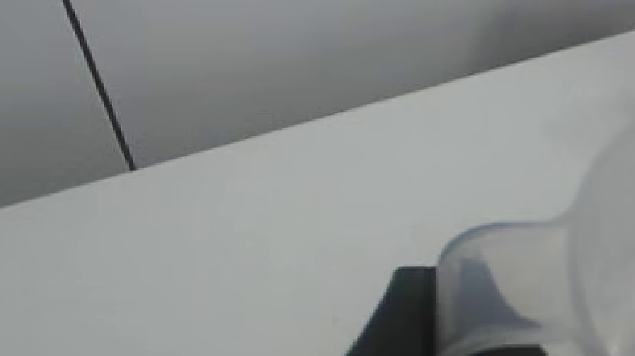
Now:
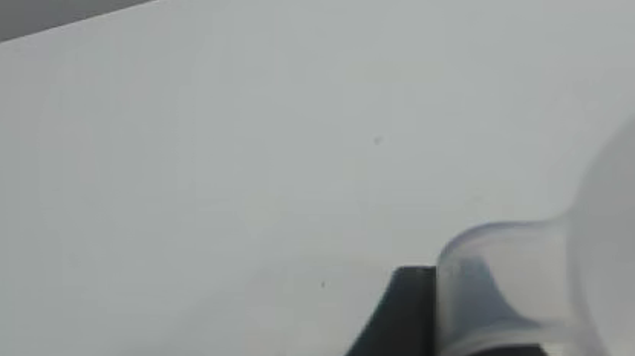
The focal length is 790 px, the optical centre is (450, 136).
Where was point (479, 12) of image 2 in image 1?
[438, 187]
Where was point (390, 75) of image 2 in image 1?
[358, 249]
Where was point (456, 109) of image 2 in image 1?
hidden
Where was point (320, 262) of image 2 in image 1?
out of view
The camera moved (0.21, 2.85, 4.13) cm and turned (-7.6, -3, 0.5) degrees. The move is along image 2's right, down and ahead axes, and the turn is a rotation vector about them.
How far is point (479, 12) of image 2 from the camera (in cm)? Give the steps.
Same point in image 1: (438, 187)
Lens distortion: small
With the camera's turn undone = (438, 187) rotated by (7.6, 3, -0.5) degrees = (479, 82)
Parallax in y = 82 − 12 = 70 px
Pixels from centre = 82 − 136 = -54 px
Depth = (focal length × move down − pixels from centre × move ahead) ÷ parallax = (790 × 2.85 − (-54) × 4.13) ÷ 70 = (2251.5 − (-223.02)) ÷ 70 = 2474.52 ÷ 70 = 35.4 cm
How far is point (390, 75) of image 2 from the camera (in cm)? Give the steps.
Same point in image 1: (358, 249)
Lens distortion: small
With the camera's turn undone = (358, 249) rotated by (7.6, 3, -0.5) degrees = (401, 144)
Parallax in y = 144 − 75 = 69 px
Pixels from centre = 144 − 136 = 8 px
Depth = (focal length × move down − pixels from centre × move ahead) ÷ parallax = (790 × 2.85 − 8 × 4.13) ÷ 69 = (2251.5 − 33.04) ÷ 69 = 2218.46 ÷ 69 = 32.2 cm
